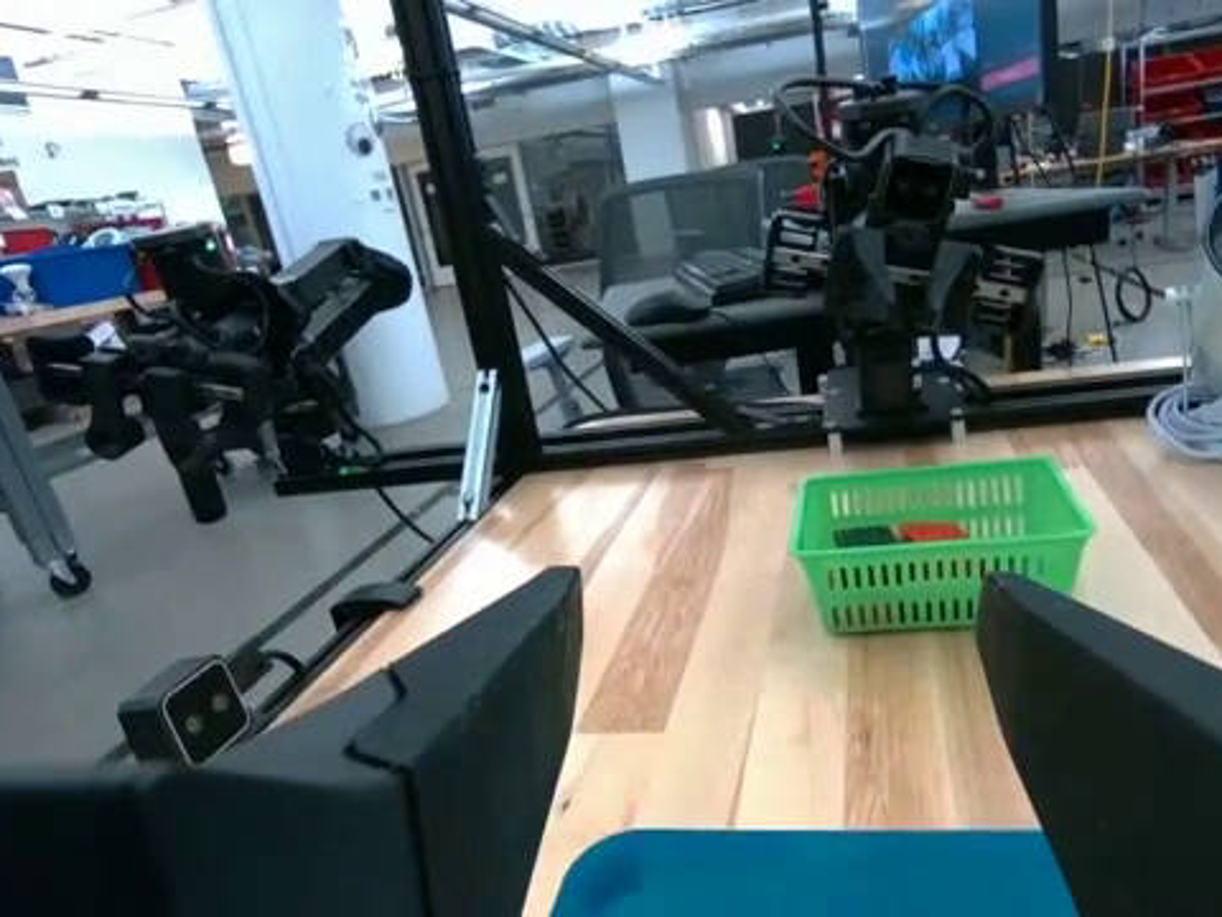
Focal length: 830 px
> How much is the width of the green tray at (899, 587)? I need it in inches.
5.6in
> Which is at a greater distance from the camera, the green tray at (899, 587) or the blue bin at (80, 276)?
the blue bin
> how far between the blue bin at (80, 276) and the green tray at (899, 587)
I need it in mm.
3633mm
